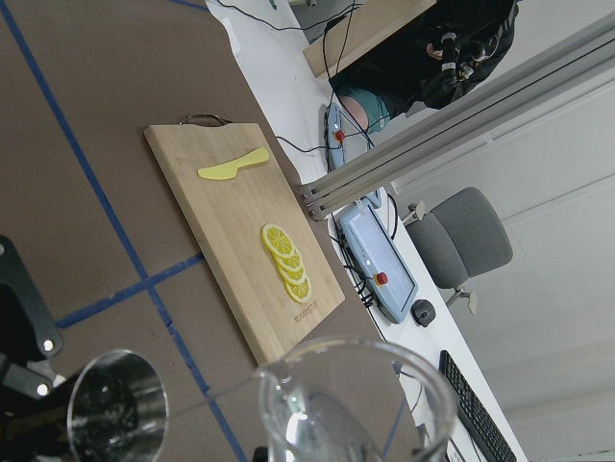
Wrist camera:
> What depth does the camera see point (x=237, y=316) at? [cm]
54.3
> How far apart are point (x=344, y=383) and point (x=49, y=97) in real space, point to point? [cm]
41.5
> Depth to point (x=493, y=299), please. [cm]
265.2
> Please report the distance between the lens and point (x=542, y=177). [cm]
235.8
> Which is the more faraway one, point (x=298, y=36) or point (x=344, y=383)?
point (x=298, y=36)
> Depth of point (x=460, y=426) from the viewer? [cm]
117.7
